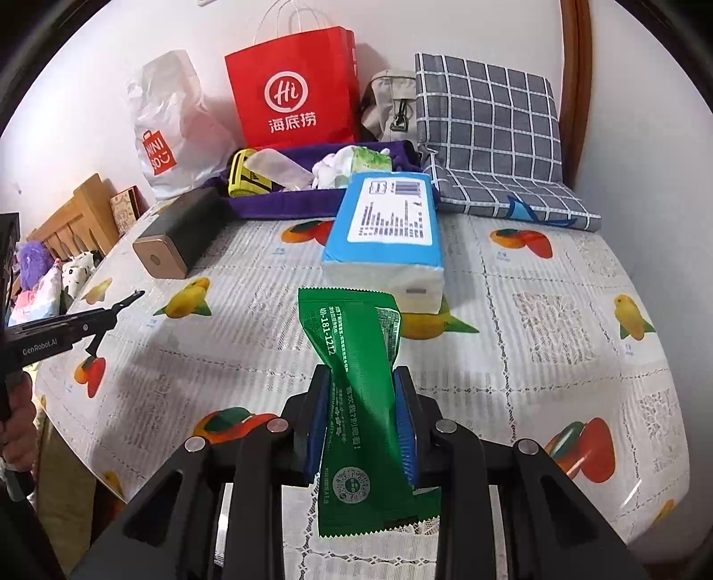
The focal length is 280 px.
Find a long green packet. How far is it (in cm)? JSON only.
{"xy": [350, 327], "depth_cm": 12.9}
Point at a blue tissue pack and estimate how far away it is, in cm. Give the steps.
Pixel: (382, 244)
Endpoints: (328, 238), (440, 244)
Size in the image = sqrt((440 - 328)^2 + (244 - 238)^2) = 112 px
True size ≈ 8.5 cm
Distance = focal length * true size / size in the image = 280 * 8.5 / 112 = 21.2 cm
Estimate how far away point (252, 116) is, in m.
0.41
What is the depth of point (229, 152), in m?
0.47
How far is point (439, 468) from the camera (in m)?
0.06
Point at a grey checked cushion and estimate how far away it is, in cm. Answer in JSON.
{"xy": [486, 122], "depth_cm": 33.8}
